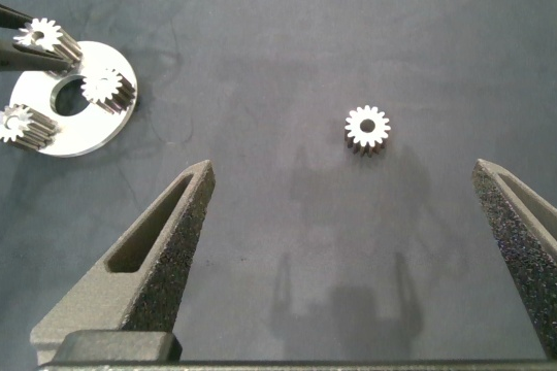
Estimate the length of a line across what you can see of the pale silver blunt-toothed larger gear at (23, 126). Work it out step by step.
True span ≈ 3.9 cm
Edge pixels: (16, 146), (31, 109)
Apparent span = √((31 - 16)² + (146 - 109)²) = 40 px
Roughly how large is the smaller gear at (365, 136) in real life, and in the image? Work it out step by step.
True span ≈ 4.6 cm
Edge pixels: (363, 155), (370, 107)
Apparent span = √((370 - 363)² + (155 - 107)²) = 49 px
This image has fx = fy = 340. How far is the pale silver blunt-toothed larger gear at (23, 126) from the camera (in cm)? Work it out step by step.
Depth = focal length × true span / apparent span = 340 × 3.9 / 40 = 33.1 cm
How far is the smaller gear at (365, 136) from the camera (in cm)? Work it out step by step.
Depth = focal length × true span / apparent span = 340 × 4.6 / 49 = 31.9 cm
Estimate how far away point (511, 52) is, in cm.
35.4
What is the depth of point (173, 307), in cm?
8.8
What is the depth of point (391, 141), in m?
0.336
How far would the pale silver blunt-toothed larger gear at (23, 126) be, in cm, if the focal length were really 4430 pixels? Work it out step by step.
Depth = focal length × true span / apparent span = 4430 × 3.9 / 40 = 431.9 cm
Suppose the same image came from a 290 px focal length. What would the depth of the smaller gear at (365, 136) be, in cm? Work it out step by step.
Depth = focal length × true span / apparent span = 290 × 4.6 / 49 = 27.2 cm
